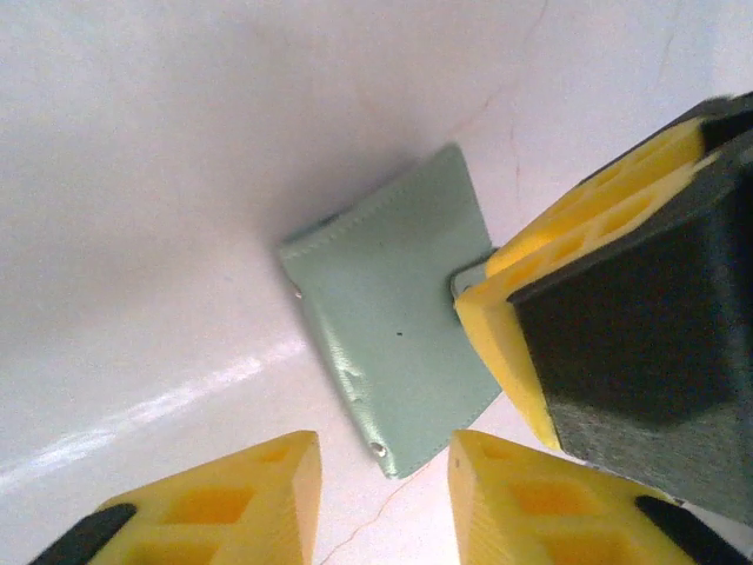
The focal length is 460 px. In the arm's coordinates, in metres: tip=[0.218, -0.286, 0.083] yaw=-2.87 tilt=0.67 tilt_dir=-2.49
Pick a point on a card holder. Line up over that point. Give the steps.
Card holder: pixel (394, 341)
Where the gripper would land: (254, 352)
Error right in the image ~ 0.050 m
Error up in the image ~ -0.004 m
Image right, in the arm's axes = (cos(yaw), sin(yaw)) = (cos(-2.87), sin(-2.87)) = (-0.963, -0.268)
Image up, in the arm's axes = (-sin(yaw), cos(yaw)) = (0.268, -0.963)
Move = error right * image right + error up * image up = 0.050 * (-0.963, -0.268) + (-0.004) * (0.268, -0.963) = (-0.049, -0.010) m
New position = tip + move = (0.218, -0.286) + (-0.049, -0.010) = (0.169, -0.296) m
Length of the move = sqrt((-0.049)**2 + (-0.010)**2) = 0.050 m
Lined up before the move (within 0.02 m)? 0.050 >= 0.02, so no
